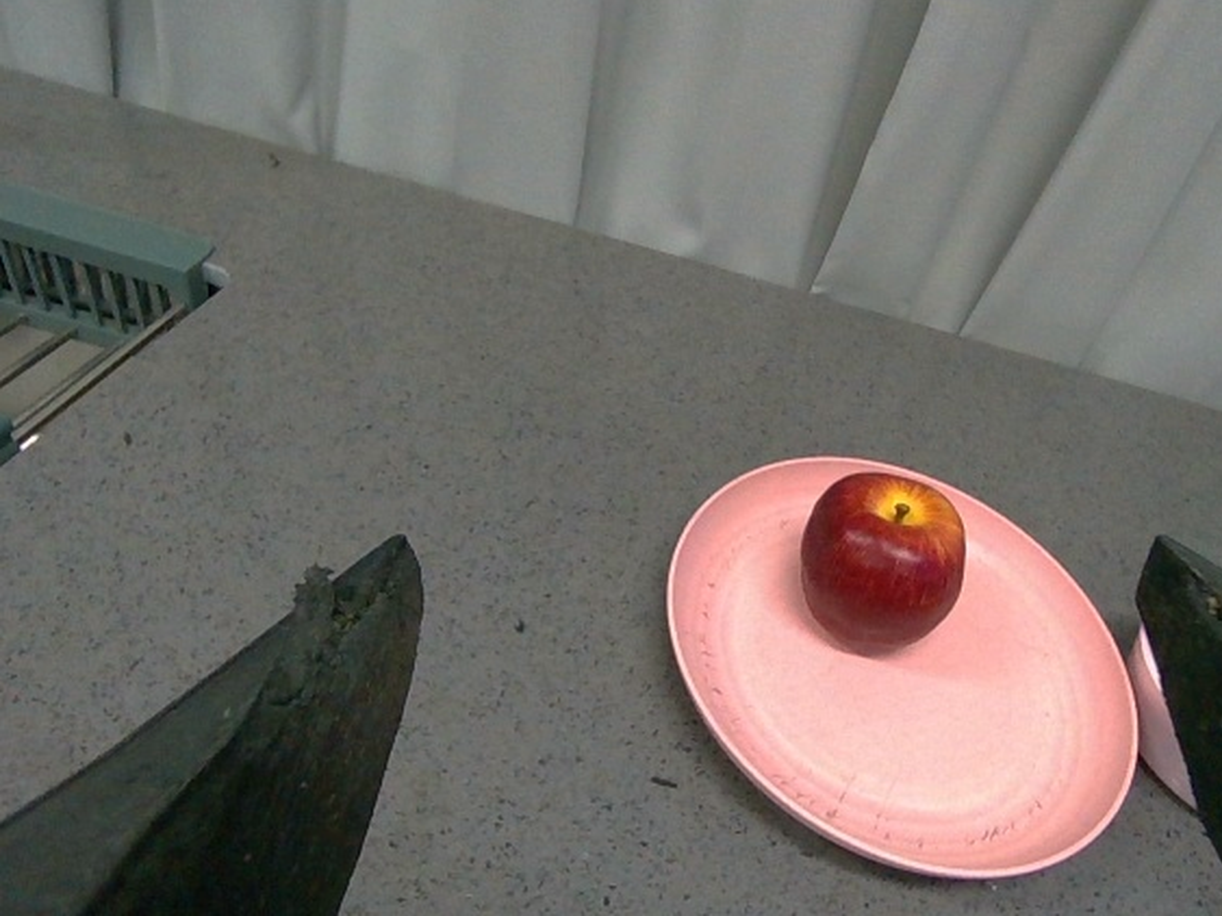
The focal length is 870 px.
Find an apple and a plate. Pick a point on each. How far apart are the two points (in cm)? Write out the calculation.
Apple: pixel (884, 558), depth ≈ 37.6 cm
Plate: pixel (956, 745), depth ≈ 38.8 cm
Offset across the image ≈ 9.3 cm
Depth offset = 38.8 - 37.6 = 1.2 cm
Straight-line distance = sqrt(offset across the image^2 + depth offset^2) = sqrt(9.3^2 + 1.2^2) = 9.4 cm
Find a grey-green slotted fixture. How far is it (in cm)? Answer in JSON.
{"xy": [87, 298], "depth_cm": 58.5}
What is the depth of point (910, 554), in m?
0.376
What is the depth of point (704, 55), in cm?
61.4
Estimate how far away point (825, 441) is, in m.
0.552
